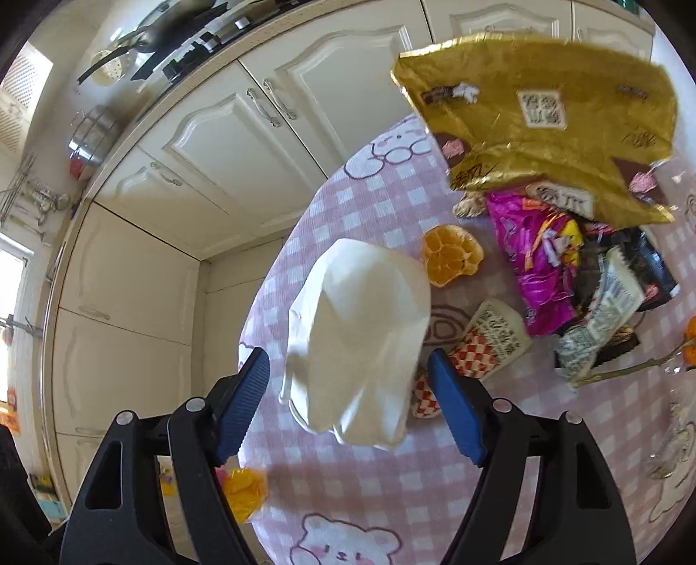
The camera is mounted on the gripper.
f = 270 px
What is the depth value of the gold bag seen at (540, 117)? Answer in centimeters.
7.4 cm
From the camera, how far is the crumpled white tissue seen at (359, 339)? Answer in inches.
4.4 in
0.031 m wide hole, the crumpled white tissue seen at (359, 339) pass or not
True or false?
false
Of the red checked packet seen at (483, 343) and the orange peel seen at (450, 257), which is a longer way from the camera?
the orange peel
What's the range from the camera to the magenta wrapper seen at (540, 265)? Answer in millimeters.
103 mm
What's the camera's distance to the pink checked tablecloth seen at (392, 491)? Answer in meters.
0.117 m
